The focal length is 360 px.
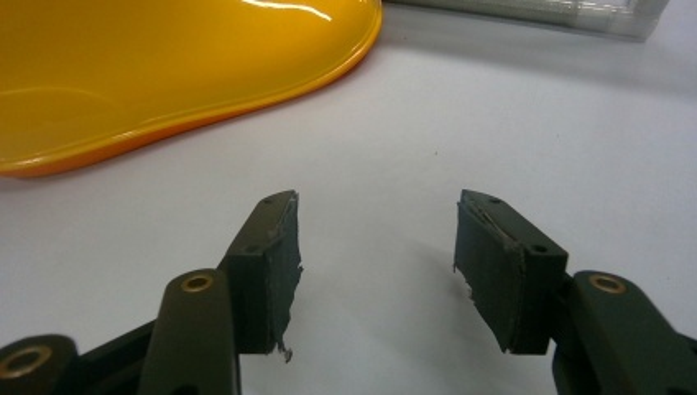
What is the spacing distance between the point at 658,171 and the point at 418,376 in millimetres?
116

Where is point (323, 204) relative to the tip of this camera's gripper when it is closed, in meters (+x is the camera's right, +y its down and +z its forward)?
(-0.019, -0.004, 0.027)

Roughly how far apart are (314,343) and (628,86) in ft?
0.561

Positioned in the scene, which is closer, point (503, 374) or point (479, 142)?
point (503, 374)

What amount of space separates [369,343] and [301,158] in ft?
0.266

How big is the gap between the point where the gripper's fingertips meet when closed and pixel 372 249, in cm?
1.8

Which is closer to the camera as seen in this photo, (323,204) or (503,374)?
(503,374)

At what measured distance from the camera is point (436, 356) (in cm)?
10.4

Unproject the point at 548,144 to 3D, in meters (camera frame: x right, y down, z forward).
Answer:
(0.081, -0.021, 0.144)

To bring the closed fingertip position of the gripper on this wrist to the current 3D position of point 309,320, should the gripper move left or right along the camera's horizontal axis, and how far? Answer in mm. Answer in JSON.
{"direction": "left", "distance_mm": 21}

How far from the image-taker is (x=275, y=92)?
0.574ft

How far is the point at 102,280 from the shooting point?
0.132 m

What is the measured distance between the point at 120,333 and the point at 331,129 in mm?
112

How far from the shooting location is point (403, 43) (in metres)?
0.195

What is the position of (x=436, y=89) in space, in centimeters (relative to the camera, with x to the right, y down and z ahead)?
(4.2, -5.1, 17.0)

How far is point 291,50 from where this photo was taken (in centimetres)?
18.5

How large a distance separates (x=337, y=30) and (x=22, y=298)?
0.180m

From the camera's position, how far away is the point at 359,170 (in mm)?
148

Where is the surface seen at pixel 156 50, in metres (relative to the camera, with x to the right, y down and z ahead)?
(-0.097, -0.075, 0.181)

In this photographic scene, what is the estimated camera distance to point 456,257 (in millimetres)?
117

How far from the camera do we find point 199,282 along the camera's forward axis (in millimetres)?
68

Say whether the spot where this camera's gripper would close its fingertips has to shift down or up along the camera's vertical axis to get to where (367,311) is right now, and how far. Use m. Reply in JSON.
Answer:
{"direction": "down", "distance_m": 0.030}

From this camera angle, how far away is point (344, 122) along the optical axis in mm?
165

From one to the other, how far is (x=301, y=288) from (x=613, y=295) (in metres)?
0.087

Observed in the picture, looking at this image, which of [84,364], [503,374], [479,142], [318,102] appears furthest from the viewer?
[318,102]

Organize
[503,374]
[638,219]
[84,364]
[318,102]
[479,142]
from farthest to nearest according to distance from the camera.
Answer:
[318,102] > [479,142] > [638,219] > [503,374] > [84,364]

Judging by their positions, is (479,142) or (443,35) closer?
(479,142)
